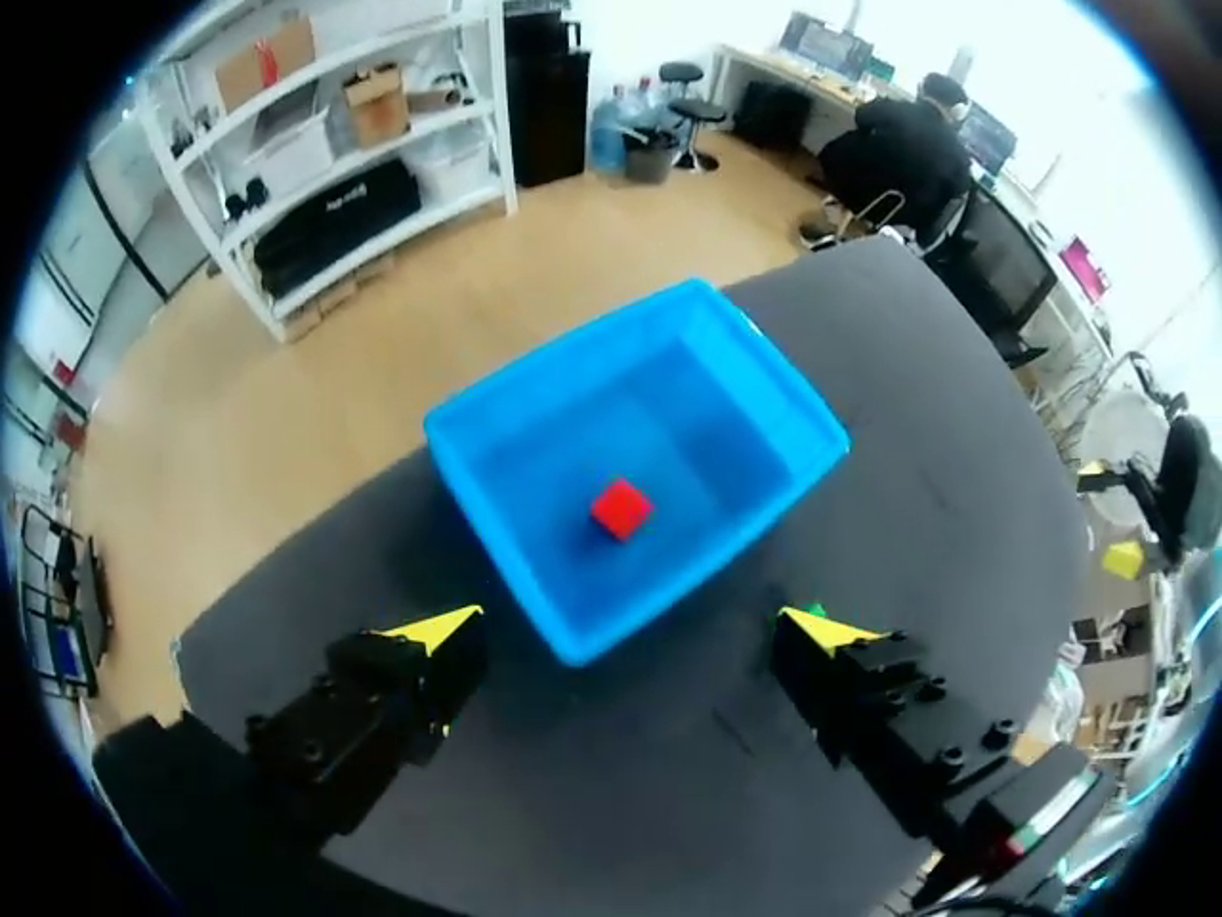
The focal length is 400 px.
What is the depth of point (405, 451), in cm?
100.6
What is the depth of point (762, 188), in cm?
168.8
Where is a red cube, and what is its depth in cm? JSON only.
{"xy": [621, 507], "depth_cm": 25.0}
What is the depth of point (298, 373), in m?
1.054
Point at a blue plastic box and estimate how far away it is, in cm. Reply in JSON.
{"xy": [669, 396], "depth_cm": 31.6}
